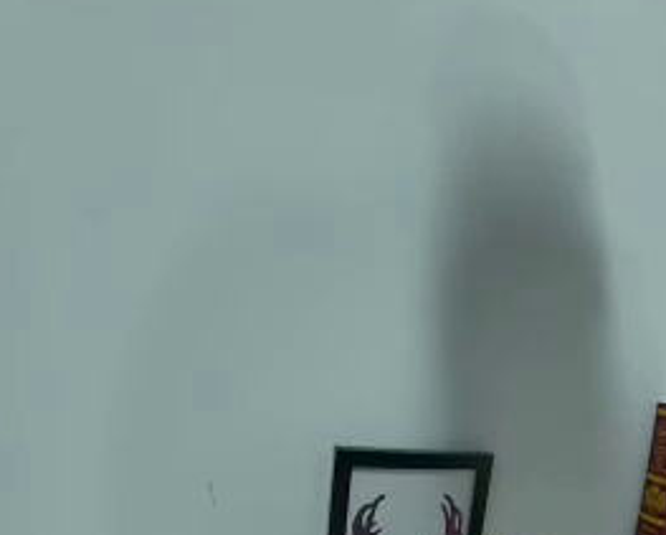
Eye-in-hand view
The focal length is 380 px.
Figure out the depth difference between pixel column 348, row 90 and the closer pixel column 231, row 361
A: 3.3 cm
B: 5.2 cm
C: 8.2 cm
B
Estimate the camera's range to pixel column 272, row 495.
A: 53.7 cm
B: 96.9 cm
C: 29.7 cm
C
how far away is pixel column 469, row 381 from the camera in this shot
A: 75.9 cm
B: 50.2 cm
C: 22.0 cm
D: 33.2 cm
D
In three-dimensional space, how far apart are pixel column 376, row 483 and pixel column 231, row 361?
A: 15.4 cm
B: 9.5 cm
A
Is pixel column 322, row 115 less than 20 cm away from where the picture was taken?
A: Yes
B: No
B
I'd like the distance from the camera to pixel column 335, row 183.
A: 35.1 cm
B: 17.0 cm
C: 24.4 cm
A
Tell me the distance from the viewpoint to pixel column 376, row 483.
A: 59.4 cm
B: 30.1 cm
B
